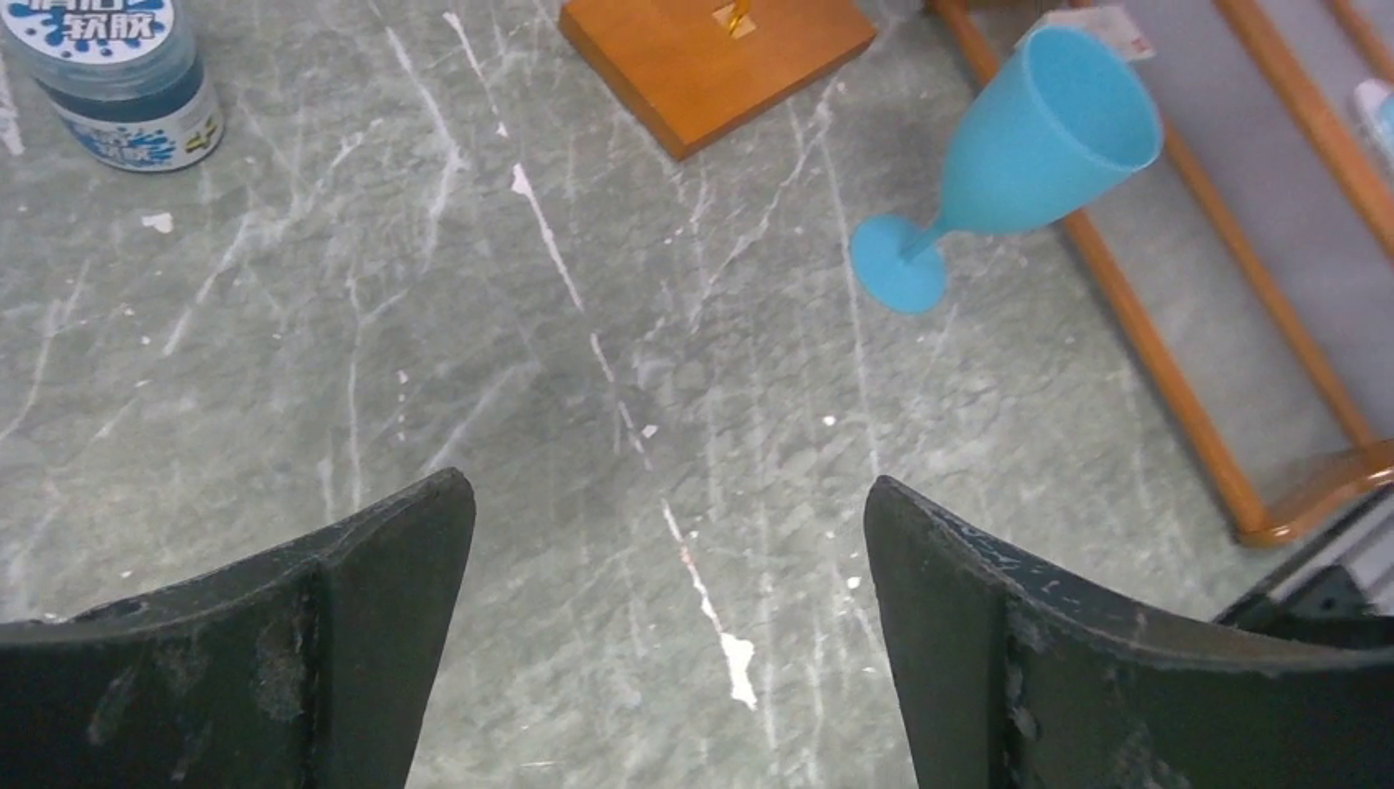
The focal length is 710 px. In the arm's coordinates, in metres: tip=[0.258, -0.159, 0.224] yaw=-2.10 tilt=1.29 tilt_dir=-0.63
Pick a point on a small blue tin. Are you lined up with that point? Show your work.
Small blue tin: at (109, 50)
Spot straight below the gripper: (533, 596)
Offset right in the image ~ -0.201 m
Offset up in the image ~ 0.199 m
Image right, in the arm's axes = (cos(yaw), sin(yaw)) = (cos(-2.10), sin(-2.10)) = (-0.505, -0.863)
Image up, in the arm's axes = (-sin(yaw), cos(yaw)) = (0.863, -0.505)
Move = offset right * image right + offset up * image up = -0.201 * (-0.505, -0.863) + 0.199 * (0.863, -0.505) = (0.273, 0.073) m
Goal = tip + move = (0.258, -0.159) + (0.273, 0.073) = (0.531, -0.086) m
Length of the move = sqrt(0.273**2 + 0.073**2) = 0.283 m
Lined up (within 0.02 m)? 0.283 >= 0.02, so no
